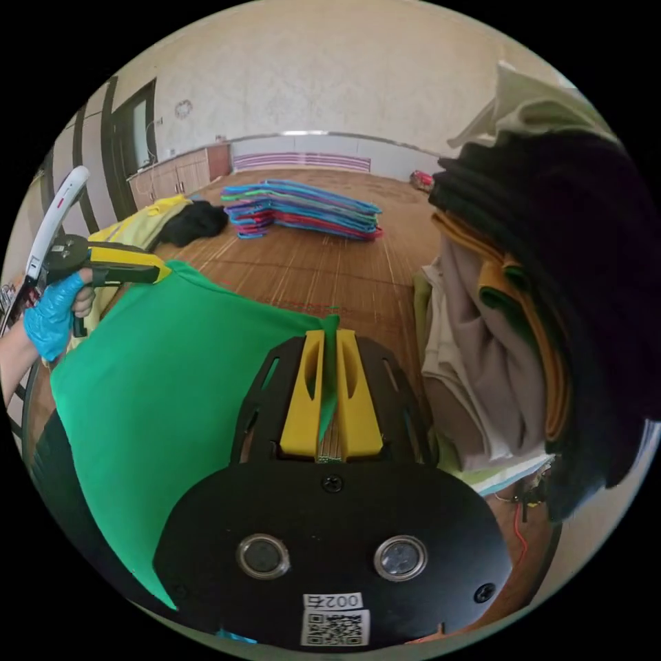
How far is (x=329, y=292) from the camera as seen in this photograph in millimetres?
344

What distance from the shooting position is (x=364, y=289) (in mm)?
360

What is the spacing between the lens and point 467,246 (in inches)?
6.30

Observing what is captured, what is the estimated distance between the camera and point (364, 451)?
0.195 ft

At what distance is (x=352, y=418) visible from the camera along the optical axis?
69mm

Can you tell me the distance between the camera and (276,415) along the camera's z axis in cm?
6.9

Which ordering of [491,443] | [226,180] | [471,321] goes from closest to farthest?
[491,443] < [471,321] < [226,180]

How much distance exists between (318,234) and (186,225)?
0.40 metres

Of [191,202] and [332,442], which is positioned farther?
[191,202]

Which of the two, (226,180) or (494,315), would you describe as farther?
(226,180)

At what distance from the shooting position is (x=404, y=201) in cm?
93.7

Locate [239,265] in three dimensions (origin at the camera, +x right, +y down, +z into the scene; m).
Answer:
(-0.203, -0.150, 0.377)

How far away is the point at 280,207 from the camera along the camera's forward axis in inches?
17.77

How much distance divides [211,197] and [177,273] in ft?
3.23

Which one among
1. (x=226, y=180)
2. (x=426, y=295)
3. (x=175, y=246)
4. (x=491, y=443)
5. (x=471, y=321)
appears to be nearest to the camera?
(x=491, y=443)

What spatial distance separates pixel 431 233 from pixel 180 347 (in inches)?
31.84

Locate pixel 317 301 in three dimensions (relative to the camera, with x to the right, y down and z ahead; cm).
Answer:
(-2.7, -5.7, 32.7)

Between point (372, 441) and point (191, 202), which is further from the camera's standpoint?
point (191, 202)

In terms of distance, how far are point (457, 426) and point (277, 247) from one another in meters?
0.49

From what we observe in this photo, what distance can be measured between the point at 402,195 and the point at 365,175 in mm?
766

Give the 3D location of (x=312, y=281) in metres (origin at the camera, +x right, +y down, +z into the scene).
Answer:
(-0.041, -0.100, 0.359)

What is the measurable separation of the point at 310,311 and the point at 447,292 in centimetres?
20.8

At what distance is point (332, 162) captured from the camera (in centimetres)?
153.2
